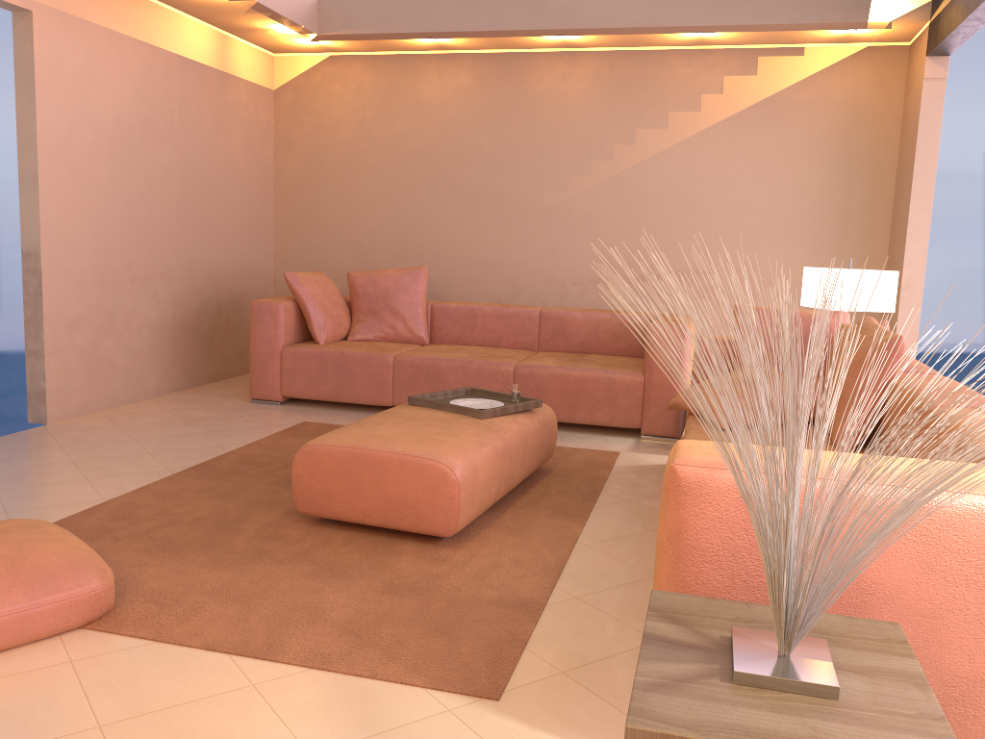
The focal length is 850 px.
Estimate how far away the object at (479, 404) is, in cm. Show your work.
Opposite edges: (449, 401), (503, 405)
True size ≈ 23.9 cm
Size in pixels = √((503 - 449)² + (405 - 401)²) = 54 px
Depth = focal length · true size / size in pixels = 850 · 23.9 / 54 = 376.2 cm
